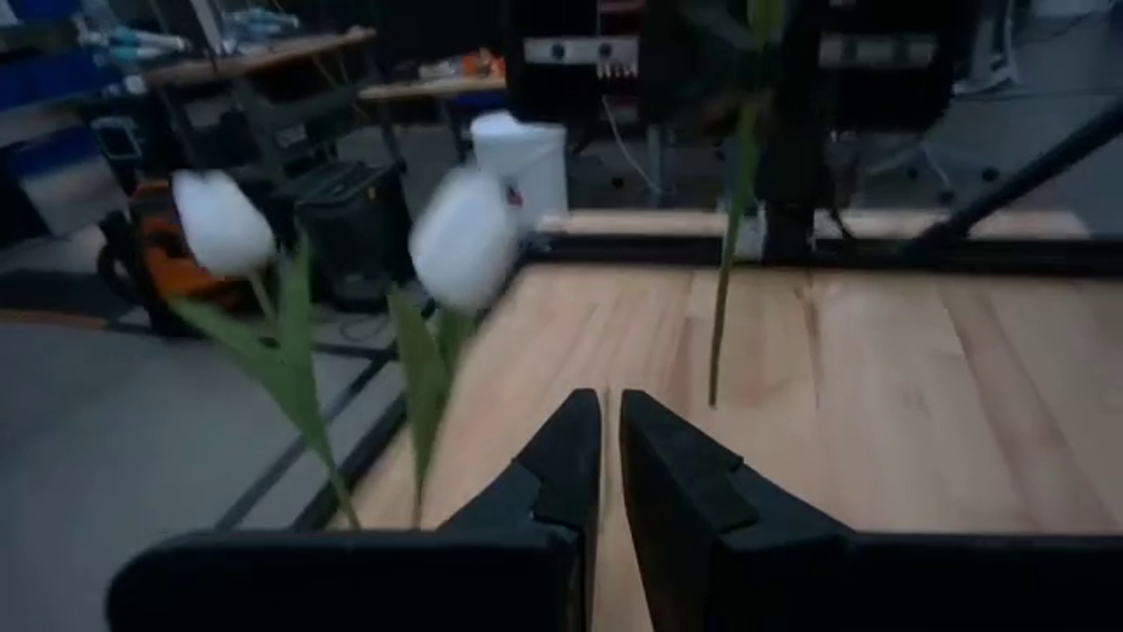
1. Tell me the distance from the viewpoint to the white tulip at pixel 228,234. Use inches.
10.3 in.
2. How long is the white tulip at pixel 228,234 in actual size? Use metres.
0.052 m.
